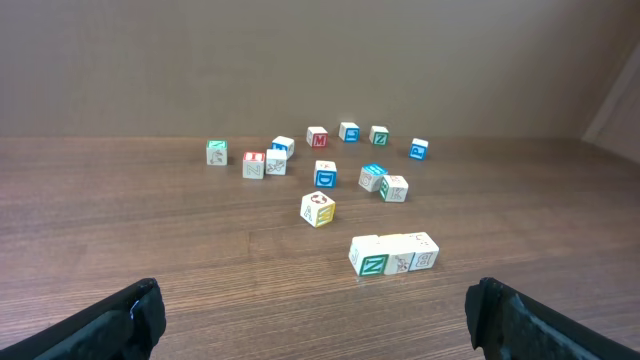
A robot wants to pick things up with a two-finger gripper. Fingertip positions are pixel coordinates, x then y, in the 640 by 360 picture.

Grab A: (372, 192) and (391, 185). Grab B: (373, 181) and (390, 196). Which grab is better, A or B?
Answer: A

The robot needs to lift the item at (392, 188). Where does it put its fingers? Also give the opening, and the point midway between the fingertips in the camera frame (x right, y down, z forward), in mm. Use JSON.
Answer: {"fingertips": [[356, 178], [409, 200]], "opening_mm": 89, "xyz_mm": [92, 12, 493]}

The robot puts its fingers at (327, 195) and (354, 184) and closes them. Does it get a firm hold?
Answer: No

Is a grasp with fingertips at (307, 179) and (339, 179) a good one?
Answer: Yes

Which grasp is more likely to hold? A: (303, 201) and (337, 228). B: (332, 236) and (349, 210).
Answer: A

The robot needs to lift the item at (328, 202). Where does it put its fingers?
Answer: [[298, 203], [328, 229]]

